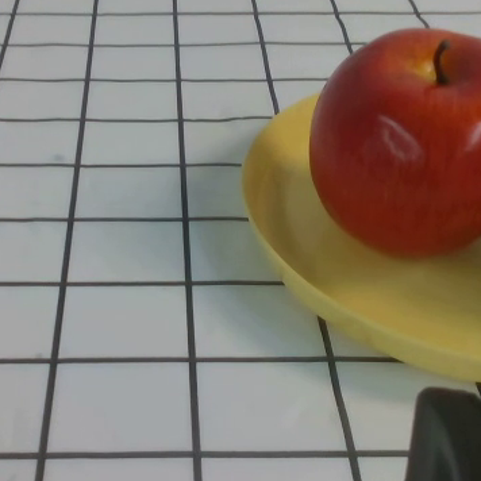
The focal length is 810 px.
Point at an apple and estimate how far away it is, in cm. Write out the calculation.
Location: (424, 138)
Endpoints: (416, 256), (433, 30)
Size in the image = √((433 − 416)² + (256 − 30)²) = 227 px
Physical size ≈ 8.1 cm
Depth = focal length × physical size ÷ size in the image = 810 × 8.1 ÷ 227 = 28.9 cm
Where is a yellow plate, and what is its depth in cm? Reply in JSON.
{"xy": [385, 299], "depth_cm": 30.0}
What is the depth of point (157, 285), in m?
0.311
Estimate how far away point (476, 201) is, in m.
0.272
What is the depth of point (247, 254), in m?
0.324
